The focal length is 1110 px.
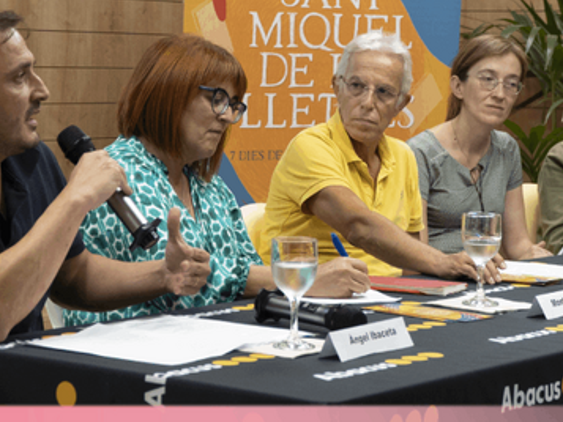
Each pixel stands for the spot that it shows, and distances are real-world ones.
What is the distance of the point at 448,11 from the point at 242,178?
47.5 inches

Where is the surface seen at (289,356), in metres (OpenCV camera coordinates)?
(0.01, 0.20, 1.55)

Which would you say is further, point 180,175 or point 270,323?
point 180,175

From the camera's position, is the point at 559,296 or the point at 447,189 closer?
the point at 559,296

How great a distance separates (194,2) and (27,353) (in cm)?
266

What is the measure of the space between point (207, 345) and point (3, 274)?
0.32 m

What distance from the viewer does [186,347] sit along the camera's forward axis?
159 cm

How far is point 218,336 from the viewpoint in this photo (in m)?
1.67

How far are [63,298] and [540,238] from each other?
1.95m

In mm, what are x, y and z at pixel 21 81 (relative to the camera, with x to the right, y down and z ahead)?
(-436, -218, 1836)

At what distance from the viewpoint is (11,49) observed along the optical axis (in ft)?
6.00

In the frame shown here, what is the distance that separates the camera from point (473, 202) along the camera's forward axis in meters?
3.19

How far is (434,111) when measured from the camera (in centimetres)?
459

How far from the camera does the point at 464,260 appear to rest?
236cm

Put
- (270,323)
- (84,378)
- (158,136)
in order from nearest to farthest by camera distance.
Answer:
(84,378)
(270,323)
(158,136)

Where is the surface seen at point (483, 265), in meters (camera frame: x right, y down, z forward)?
(0.38, 0.10, 2.13)

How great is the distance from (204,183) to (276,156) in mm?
1795

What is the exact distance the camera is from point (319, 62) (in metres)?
4.32

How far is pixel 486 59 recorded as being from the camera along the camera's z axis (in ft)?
10.6

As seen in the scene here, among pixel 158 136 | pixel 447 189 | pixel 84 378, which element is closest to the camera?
pixel 84 378

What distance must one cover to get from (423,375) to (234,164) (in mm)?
2721

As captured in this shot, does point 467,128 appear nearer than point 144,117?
No

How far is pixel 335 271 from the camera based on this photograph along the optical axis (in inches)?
80.8
